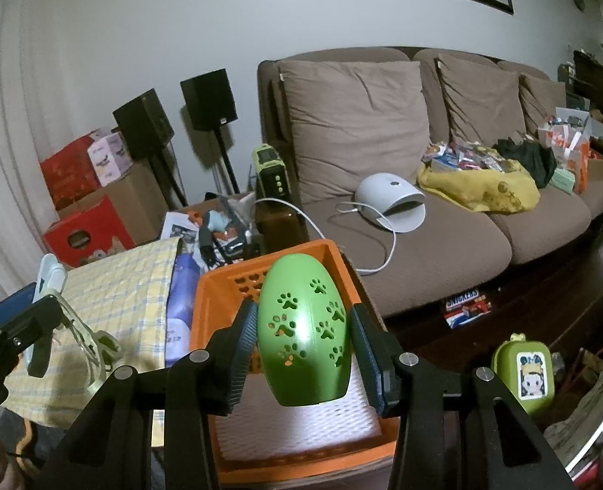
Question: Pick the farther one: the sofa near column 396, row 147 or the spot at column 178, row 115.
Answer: the spot at column 178, row 115

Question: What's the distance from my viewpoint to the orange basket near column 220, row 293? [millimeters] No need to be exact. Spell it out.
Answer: four hundred forty-three millimetres

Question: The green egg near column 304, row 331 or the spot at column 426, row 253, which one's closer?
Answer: the green egg near column 304, row 331

